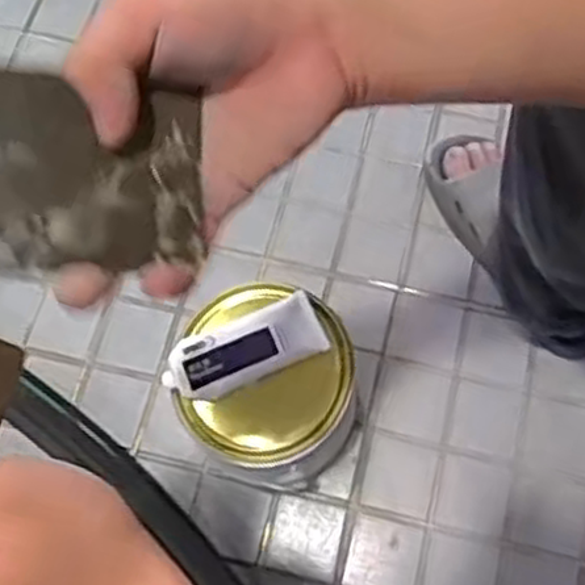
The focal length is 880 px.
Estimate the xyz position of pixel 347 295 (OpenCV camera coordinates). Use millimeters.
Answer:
(64, 0, 1006)

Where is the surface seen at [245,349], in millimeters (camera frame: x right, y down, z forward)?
(-40, 46, 805)

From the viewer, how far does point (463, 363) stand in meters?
0.978

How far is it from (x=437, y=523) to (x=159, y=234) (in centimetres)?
67.4

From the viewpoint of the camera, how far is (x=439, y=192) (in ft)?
3.303

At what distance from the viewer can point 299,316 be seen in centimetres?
81.7

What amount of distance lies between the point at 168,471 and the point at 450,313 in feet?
1.121

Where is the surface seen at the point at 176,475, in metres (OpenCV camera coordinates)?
(-0.115, 0.181, 0.957)

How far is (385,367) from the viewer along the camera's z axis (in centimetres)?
97.9

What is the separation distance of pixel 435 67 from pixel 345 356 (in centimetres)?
49.5

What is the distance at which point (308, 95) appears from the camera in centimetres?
34.1

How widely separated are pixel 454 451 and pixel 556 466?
0.350 feet

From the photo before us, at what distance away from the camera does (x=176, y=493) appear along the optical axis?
95.2 centimetres

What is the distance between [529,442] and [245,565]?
0.313 m

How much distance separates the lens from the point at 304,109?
344mm

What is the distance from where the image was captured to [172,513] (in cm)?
93.4

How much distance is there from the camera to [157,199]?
33.9 cm
